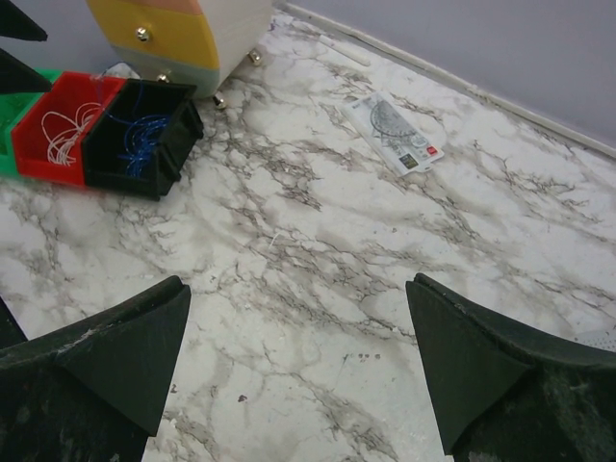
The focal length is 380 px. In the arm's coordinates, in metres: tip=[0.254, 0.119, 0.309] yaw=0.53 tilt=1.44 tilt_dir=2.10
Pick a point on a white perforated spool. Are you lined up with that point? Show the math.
White perforated spool: at (598, 339)
Spot straight below the gripper: (325, 402)
Offset right in the image: about 0.303 m
Offset up in the image: about 0.056 m
Image right, in the arm's axes = (cos(yaw), sin(yaw)) = (cos(0.53), sin(0.53)) = (0.863, 0.506)
Image up, in the arm's axes = (-sin(yaw), cos(yaw)) = (-0.506, 0.863)
Move = offset right * image right + offset up * image up = 0.303 * (0.863, 0.506) + 0.056 * (-0.506, 0.863) = (0.233, 0.202) m
New position = tip + move = (0.254, 0.119) + (0.233, 0.202) = (0.487, 0.321) m
Length of the move = sqrt(0.233^2 + 0.202^2) = 0.308 m
Lined up (within 0.02 m)? 0.308 >= 0.02, so no
